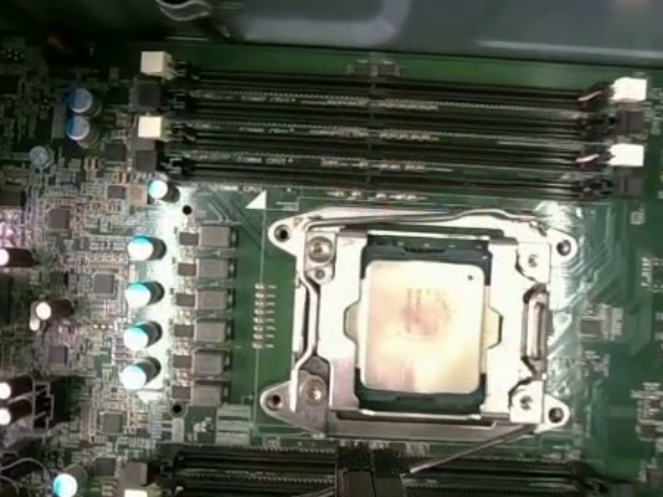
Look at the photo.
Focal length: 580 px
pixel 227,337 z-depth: 0.188 m
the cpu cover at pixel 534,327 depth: 0.187 m
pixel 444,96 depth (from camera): 0.192 m
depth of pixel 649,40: 0.178 m
